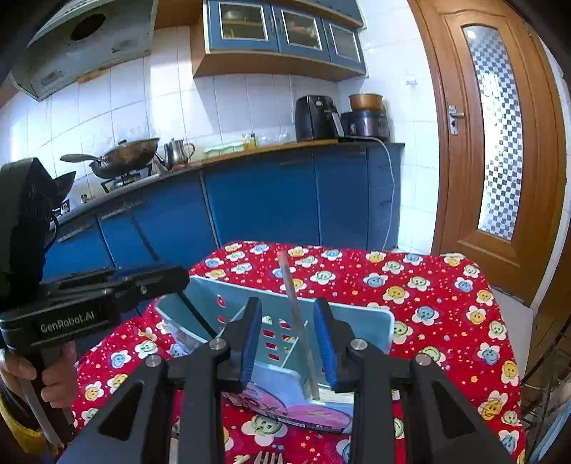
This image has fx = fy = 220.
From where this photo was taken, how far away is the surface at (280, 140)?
roughly 100.3 cm
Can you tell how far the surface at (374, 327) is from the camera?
roughly 14.1 cm
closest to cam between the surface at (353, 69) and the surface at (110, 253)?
the surface at (110, 253)
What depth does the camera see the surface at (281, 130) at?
roughly 125.6 cm
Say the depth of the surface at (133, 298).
roughly 10.6 cm
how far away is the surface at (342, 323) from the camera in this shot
roughly 9.4 cm
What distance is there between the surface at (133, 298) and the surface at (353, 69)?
roughly 162.2 cm
